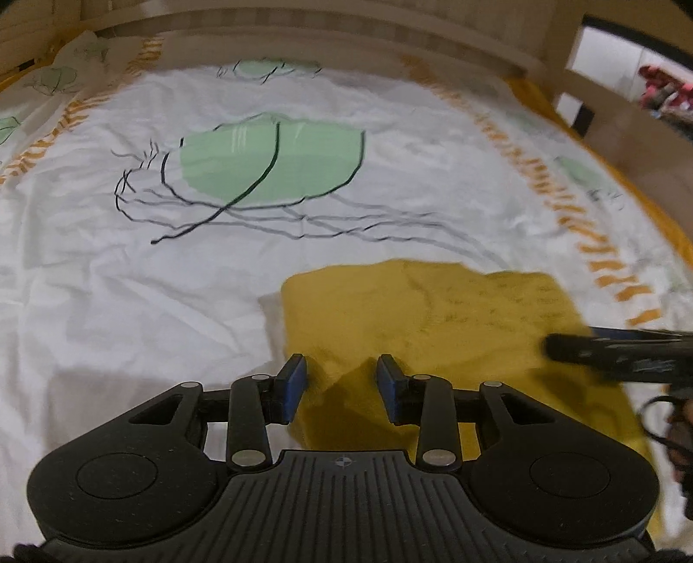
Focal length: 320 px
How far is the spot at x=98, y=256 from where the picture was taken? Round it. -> 20cm
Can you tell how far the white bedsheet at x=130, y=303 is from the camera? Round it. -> 18cm
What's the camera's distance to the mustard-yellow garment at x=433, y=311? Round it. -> 17cm
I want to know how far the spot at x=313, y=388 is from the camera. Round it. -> 14cm
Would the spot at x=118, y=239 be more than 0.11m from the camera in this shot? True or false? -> true
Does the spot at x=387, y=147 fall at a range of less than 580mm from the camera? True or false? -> true
